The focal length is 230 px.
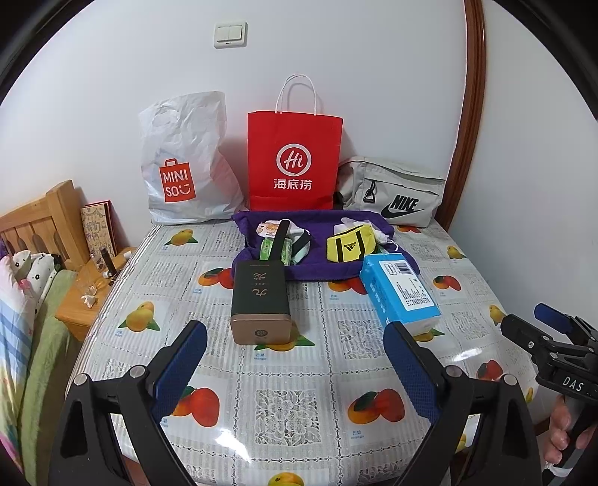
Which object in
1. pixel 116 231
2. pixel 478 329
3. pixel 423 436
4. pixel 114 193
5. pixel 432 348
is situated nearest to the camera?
pixel 423 436

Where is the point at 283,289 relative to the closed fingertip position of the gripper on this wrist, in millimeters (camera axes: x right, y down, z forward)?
(-17, 8, 195)

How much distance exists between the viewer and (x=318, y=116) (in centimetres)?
46.0

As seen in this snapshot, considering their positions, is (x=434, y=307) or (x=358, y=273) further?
(x=358, y=273)

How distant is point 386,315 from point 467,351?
0.618 feet

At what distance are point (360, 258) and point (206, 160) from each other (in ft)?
1.25

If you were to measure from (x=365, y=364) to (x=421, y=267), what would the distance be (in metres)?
0.31

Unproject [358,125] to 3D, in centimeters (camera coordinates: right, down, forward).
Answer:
(18.9, -40.2, 58.3)

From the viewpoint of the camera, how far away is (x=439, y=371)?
0.217 ft

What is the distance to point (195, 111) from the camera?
1.214ft

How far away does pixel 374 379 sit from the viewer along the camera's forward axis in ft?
0.92

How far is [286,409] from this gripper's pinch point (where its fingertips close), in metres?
0.19

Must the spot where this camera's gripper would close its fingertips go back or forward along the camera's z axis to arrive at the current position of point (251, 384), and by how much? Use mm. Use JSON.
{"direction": "forward", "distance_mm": 135}

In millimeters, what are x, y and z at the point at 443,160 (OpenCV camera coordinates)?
(546, -364, 659)

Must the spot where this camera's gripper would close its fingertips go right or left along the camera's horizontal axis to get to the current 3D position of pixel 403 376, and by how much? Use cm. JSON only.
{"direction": "right", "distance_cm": 4.8}

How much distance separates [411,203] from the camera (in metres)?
0.59

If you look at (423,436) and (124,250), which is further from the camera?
(124,250)

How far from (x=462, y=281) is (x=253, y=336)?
495 mm

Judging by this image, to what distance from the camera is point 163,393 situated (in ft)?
0.20

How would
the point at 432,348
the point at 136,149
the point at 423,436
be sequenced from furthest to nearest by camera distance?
the point at 136,149 → the point at 432,348 → the point at 423,436

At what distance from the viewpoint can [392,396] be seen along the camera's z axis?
0.849ft

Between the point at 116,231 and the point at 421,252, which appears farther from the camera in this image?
the point at 116,231

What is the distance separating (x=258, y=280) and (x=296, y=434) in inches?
8.68

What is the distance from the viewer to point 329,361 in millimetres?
303

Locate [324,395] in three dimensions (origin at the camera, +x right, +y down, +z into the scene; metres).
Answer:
(0.038, 0.177, 0.261)

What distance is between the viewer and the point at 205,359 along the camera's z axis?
0.28m

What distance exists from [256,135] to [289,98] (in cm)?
17.4
